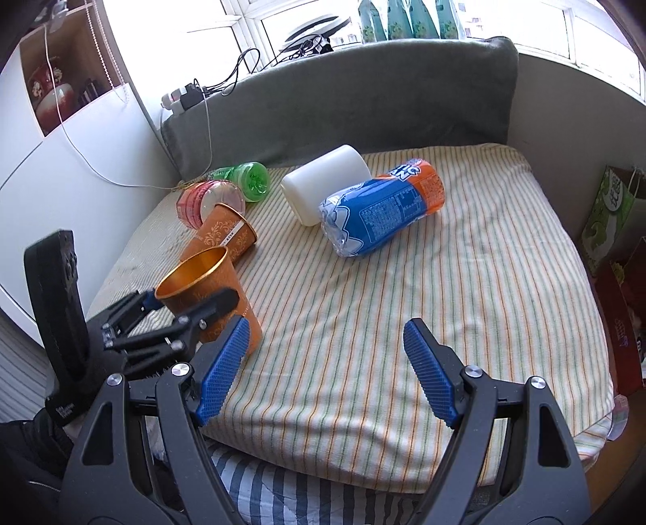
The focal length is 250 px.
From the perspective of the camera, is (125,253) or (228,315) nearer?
(228,315)

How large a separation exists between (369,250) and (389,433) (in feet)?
0.560

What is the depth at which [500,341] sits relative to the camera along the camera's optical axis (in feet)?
0.482

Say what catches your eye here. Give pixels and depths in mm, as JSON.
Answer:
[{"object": "striped bed", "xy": [444, 282], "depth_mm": 201}]

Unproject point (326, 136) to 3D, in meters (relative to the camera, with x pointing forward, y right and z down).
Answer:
(0.447, 0.002, -0.233)

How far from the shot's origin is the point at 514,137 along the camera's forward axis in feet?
1.047

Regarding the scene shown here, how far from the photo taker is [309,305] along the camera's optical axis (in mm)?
226

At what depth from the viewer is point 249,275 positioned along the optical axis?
279mm

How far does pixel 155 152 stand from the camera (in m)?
0.566

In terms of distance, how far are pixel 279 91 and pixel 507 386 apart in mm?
513

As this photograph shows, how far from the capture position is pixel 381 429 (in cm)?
13.5

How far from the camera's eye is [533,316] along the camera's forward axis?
144 millimetres

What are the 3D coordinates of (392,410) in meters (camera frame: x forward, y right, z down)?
(0.144, 0.047, 0.107)

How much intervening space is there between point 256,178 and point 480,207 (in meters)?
0.323

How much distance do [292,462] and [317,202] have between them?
255 mm

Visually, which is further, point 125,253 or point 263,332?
point 125,253

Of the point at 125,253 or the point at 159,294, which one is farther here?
the point at 125,253

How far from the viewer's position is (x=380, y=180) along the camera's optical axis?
22.7 cm
